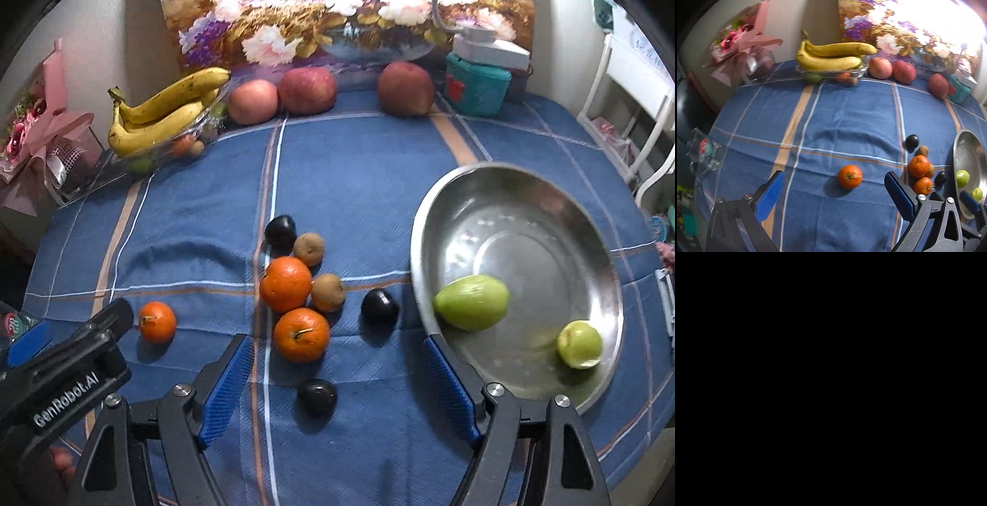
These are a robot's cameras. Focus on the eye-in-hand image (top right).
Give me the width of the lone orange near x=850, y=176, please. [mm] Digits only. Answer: 37
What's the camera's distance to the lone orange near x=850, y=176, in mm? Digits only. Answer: 161
